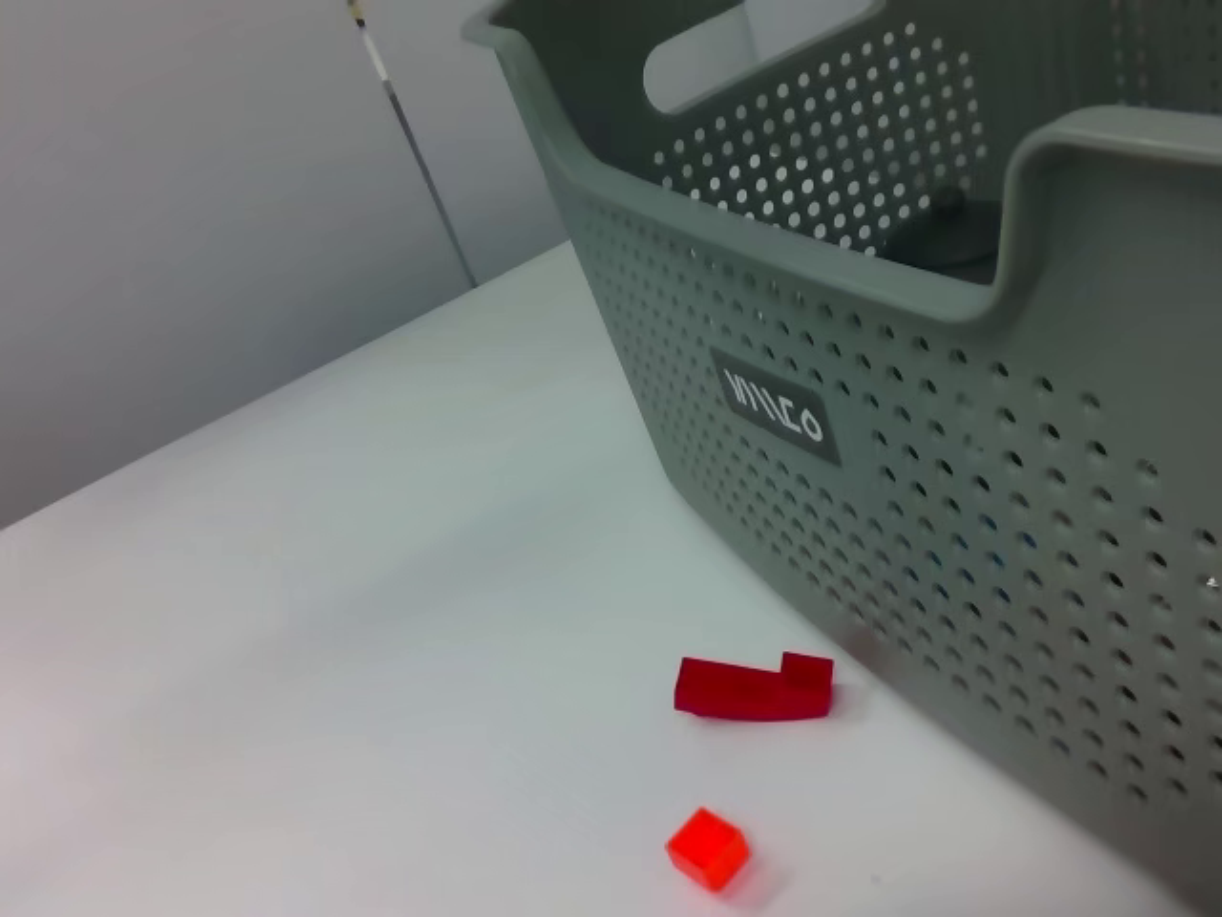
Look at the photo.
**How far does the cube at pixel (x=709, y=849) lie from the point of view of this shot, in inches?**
12.2 in

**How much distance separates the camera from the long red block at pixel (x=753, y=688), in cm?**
35.5 cm

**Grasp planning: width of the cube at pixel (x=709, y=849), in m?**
0.019 m

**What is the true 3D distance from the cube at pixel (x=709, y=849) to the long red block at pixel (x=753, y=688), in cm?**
5.9 cm

